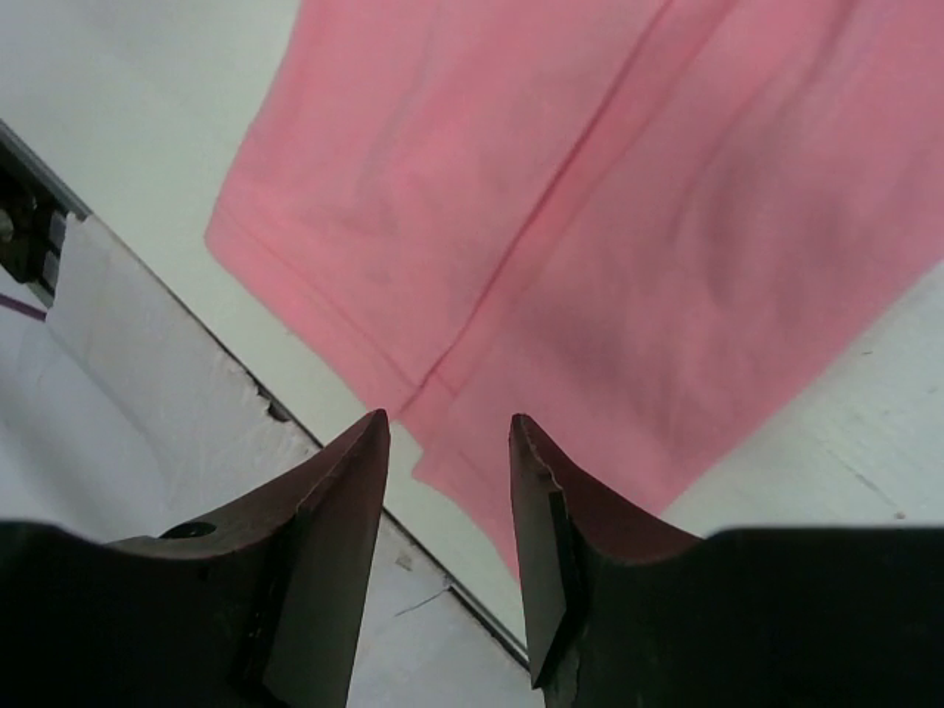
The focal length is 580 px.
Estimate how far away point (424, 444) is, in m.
0.252
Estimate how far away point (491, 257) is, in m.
0.211
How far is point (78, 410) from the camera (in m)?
0.394
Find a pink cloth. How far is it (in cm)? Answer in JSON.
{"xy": [614, 220], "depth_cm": 18.7}
